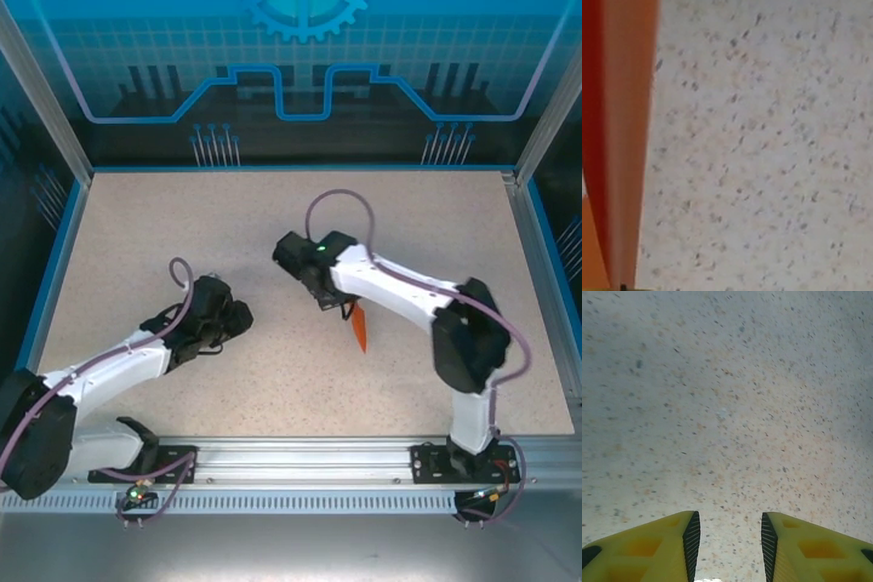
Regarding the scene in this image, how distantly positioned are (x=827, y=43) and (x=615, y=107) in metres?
0.105

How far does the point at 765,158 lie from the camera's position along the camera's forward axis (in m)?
0.250

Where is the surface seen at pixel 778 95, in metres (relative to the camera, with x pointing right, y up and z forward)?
(0.021, 0.021, 0.250)

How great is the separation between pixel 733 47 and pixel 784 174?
0.060m

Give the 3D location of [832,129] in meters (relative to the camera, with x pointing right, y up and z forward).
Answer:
(0.045, 0.008, 0.269)

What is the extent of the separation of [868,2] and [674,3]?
0.100 metres

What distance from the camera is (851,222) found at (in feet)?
0.927

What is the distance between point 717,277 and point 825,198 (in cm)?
6.3

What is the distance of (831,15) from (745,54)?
4.9 cm

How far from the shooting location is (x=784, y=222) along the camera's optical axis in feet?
0.851

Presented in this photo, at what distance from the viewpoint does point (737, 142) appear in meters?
0.241

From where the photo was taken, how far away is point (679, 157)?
22.6 centimetres

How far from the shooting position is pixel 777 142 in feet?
0.828

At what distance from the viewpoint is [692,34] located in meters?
0.222

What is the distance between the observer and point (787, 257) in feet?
0.862

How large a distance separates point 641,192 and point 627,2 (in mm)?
72

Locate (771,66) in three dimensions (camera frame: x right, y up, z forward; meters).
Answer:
(0.018, 0.033, 0.246)

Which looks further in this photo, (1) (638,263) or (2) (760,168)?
(2) (760,168)

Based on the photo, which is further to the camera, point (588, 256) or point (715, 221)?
point (715, 221)

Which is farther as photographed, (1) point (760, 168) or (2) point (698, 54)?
(1) point (760, 168)

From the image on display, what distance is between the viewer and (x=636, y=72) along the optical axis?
21.1cm
